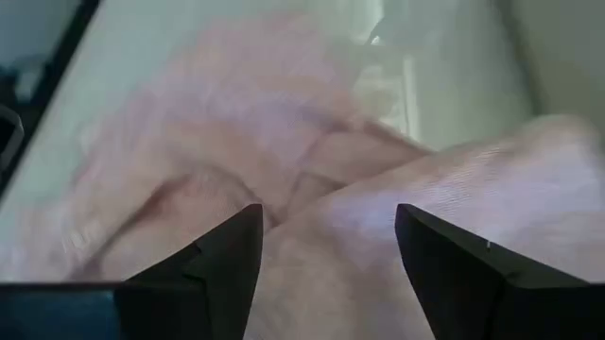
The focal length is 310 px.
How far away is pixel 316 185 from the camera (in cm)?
22.1

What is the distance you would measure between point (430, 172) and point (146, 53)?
310mm

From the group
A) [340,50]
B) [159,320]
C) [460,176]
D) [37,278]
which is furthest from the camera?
[340,50]

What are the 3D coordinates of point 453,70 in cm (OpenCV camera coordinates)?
(14.1, -9.4, 28.5)

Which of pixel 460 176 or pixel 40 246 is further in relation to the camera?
pixel 40 246

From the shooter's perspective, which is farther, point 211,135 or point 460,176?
point 211,135

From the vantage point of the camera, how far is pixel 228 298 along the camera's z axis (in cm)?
7.0

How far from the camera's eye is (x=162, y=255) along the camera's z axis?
207 mm

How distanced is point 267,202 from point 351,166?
0.218 feet

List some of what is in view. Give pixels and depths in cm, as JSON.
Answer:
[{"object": "pink garment", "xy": [312, 190], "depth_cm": 21.9}]

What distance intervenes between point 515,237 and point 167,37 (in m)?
0.36

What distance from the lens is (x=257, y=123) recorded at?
24.9cm

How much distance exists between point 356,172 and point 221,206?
101 mm

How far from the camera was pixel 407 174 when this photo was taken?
158 mm

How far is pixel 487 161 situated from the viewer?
0.15 metres

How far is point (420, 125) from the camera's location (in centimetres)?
26.3

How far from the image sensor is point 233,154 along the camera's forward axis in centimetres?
23.9

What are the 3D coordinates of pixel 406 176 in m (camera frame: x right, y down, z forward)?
(0.054, 0.003, 0.158)
